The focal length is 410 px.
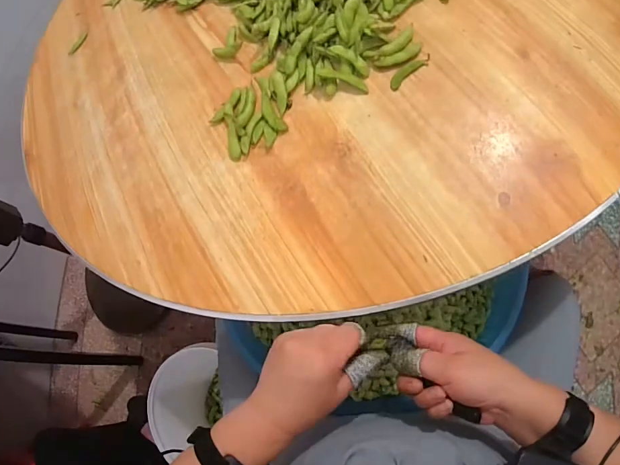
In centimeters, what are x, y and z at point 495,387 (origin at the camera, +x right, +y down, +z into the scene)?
(14.4, 12.4, 28.5)

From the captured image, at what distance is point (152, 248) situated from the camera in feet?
1.41

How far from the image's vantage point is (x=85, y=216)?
1.566 feet

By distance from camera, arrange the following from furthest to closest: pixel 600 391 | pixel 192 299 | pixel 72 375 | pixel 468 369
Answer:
pixel 72 375 → pixel 600 391 → pixel 192 299 → pixel 468 369

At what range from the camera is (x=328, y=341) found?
32.1 cm

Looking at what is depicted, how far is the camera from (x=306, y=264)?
14.92 inches

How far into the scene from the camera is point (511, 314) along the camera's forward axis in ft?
1.47

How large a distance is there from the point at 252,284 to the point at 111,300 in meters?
1.11

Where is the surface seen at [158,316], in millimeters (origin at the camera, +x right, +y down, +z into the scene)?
(-487, 257, 1228)

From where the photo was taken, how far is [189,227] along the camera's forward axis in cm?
42.4

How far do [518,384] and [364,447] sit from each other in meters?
0.14

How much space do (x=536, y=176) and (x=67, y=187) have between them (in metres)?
0.58

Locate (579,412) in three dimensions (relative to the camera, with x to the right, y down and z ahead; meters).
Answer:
(0.220, 0.152, 0.265)

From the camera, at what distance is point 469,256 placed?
345mm

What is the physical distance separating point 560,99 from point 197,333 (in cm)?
114.6

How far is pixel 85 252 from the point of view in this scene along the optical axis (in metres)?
0.46

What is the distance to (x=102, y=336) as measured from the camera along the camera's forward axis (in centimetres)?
132.9

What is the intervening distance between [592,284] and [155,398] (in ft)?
3.81

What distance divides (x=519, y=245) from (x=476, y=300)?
20.3 centimetres

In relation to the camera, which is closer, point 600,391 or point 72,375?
point 600,391

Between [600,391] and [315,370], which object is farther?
[600,391]

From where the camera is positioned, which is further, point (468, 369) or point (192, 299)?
point (192, 299)

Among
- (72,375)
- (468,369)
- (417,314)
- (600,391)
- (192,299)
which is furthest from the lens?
(72,375)
